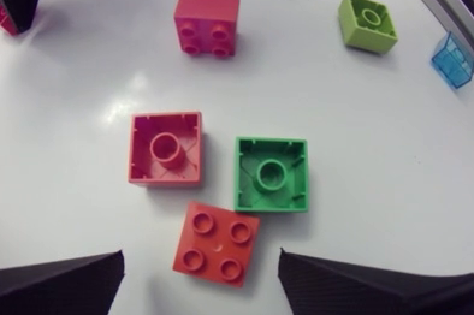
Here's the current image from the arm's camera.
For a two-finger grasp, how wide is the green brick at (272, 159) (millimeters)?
I'd estimate 32 mm.
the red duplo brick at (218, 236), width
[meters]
Around 0.031 m across.
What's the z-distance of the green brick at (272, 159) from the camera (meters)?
About 0.123 m.
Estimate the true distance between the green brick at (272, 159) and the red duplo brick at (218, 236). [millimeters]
My estimate is 43 mm.
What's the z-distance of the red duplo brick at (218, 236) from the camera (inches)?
4.6 in or so.
